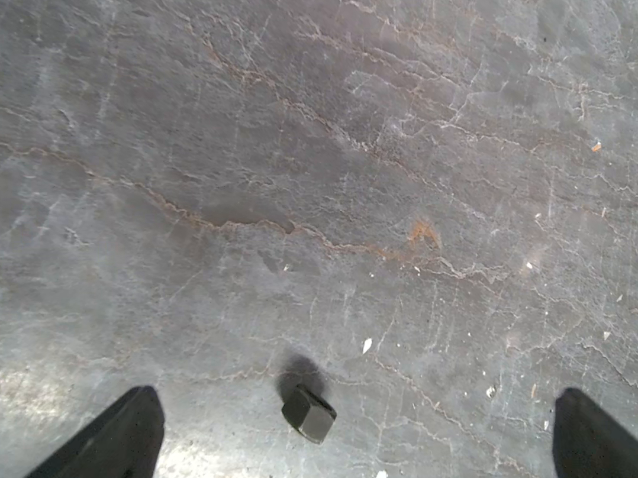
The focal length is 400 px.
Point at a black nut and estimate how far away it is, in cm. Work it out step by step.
Pixel: (307, 411)
Edges: (287, 398), (329, 429)
Apparent size = √((329 - 287)² + (429 - 398)²) = 52 px
Actual size ≈ 2.1 cm
Distance from the camera = focal length × actual size / apparent size = 400 × 2.1 / 52 = 16.2 cm
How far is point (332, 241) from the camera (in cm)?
18.6
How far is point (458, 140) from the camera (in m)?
0.22
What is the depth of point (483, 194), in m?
0.22
